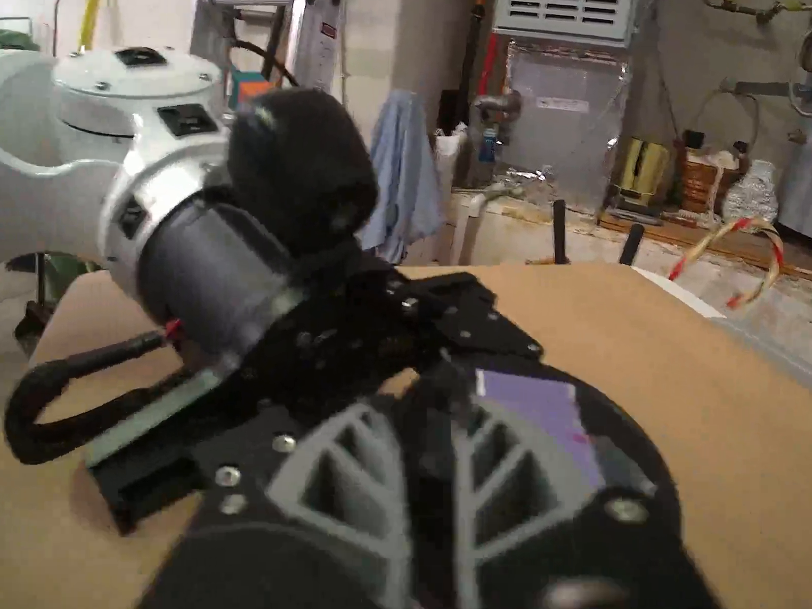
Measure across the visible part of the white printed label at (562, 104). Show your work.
Physical span ~ 15.8 cm
Opposite edges: (535, 101), (589, 107)
Apparent span = sqrt((589 - 535)**2 + (107 - 101)**2) = 54 px
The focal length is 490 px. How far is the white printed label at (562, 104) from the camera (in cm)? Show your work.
Distance from the camera = focal length * physical span / apparent span = 490 * 15.8 / 54 = 143.4 cm
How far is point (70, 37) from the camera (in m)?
2.010
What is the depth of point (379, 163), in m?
1.181
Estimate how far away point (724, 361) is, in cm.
32.2
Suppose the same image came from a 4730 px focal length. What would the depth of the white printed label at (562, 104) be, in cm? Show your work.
Distance from the camera = focal length * physical span / apparent span = 4730 * 15.8 / 54 = 1384.0 cm
